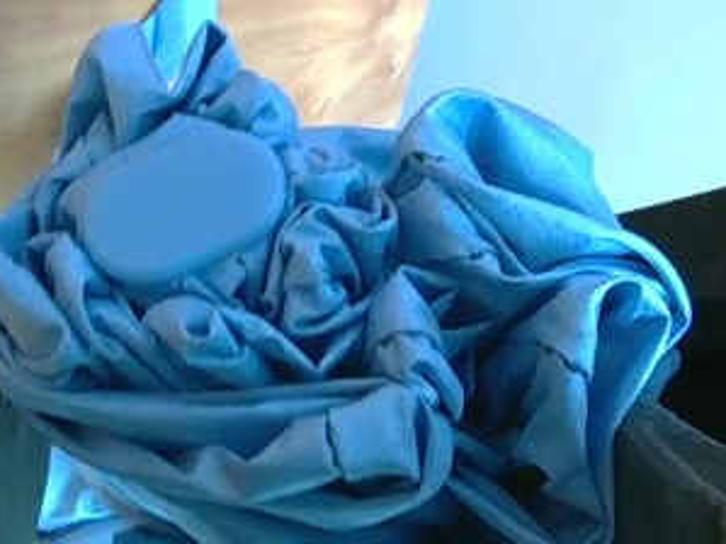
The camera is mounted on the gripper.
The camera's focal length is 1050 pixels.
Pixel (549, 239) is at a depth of 114 millimeters.
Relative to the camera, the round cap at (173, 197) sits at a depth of 109 millimeters.
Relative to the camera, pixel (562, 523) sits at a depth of 118 millimeters.
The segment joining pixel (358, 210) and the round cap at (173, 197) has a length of 20 millimeters.
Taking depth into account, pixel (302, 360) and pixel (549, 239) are 30 millimeters apart.
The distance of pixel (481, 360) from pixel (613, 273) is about 17 millimeters.
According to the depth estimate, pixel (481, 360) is 115 millimeters from the camera.
